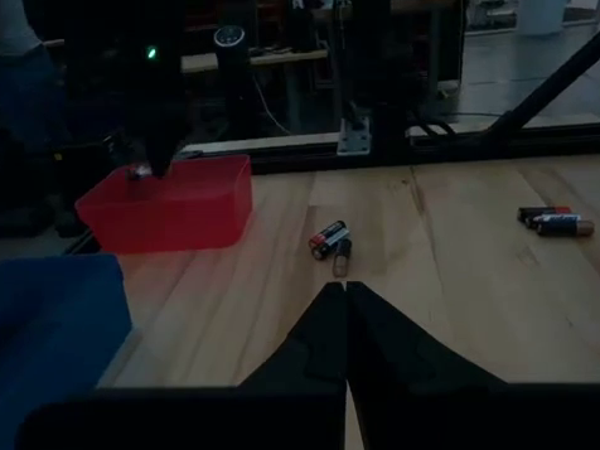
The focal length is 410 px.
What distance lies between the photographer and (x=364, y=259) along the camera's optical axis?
0.411 metres

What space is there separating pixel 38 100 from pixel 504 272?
277.3 cm

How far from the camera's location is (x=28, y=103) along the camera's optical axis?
2370mm

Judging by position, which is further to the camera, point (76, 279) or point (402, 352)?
point (76, 279)

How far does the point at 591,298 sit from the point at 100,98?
465 mm

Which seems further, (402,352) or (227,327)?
(227,327)

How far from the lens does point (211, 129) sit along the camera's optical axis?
11.653ft

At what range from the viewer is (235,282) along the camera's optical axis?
405 millimetres

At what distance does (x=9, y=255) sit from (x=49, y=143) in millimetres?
679

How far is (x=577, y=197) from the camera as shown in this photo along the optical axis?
1.528ft

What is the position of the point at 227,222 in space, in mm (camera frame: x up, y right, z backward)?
(3, -80, -455)

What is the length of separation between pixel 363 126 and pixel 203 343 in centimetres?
48.9

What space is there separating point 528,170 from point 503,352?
0.343 m

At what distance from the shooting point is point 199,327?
35.5 centimetres

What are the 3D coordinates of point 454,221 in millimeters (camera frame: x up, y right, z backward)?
(4, 173, -453)

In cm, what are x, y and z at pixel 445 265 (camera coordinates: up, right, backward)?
(-3.9, 13.9, -38.6)

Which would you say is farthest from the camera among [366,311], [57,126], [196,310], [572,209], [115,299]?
[57,126]

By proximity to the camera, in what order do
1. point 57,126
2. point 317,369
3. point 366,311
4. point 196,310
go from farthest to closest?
point 57,126 > point 196,310 > point 366,311 > point 317,369

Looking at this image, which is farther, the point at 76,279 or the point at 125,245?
the point at 125,245

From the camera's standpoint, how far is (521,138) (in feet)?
1.925

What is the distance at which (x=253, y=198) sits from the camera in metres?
0.569

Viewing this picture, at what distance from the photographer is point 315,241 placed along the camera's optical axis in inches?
16.93

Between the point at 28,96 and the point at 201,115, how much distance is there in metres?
1.436
